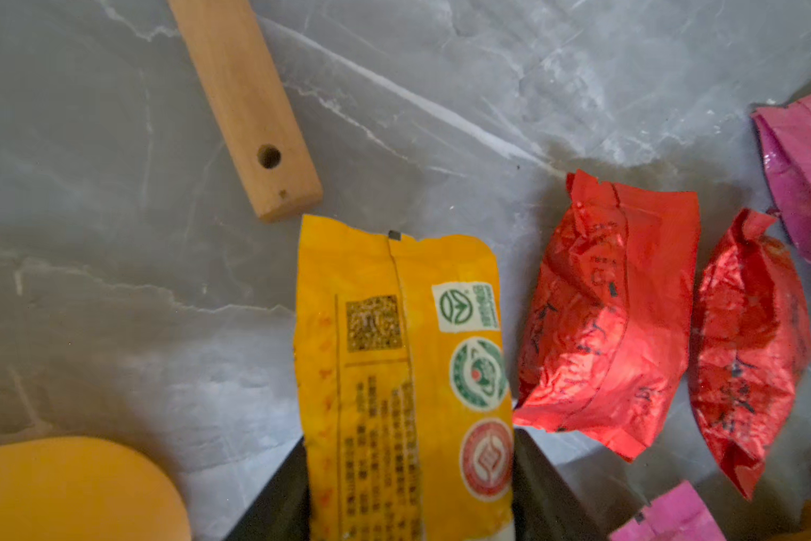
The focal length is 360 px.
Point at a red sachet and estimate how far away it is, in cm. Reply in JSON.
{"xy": [604, 347], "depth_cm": 12.2}
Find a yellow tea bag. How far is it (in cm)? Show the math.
Pixel: (398, 358)
Edge pixels: (299, 397), (509, 393)
Apparent size = sqrt((509 - 299)^2 + (397 - 393)^2) = 210 px
Actual size: about 4.4 cm
Distance = focal length * actual size / apparent size = 360 * 4.4 / 210 = 7.5 cm
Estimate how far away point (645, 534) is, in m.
0.14
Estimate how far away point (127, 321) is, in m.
0.13
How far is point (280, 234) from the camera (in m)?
0.13
